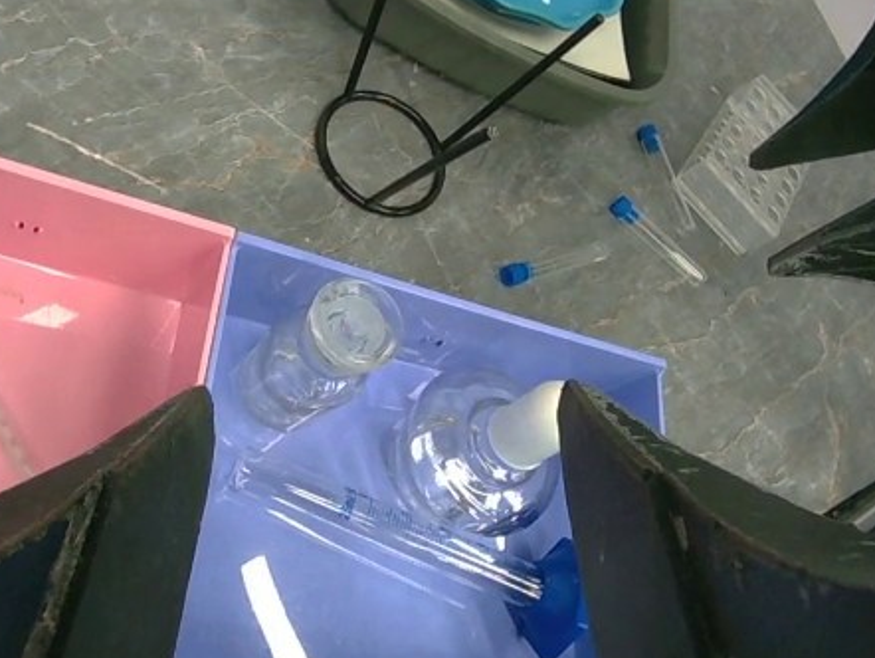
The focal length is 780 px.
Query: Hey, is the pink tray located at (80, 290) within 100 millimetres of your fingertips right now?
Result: Nope.
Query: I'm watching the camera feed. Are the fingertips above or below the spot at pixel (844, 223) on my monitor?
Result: Below.
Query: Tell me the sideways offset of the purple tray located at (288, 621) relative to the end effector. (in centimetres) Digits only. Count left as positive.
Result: 4.4
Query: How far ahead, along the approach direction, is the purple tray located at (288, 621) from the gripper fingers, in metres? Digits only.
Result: 0.027
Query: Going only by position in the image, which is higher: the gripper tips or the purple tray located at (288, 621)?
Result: The gripper tips.
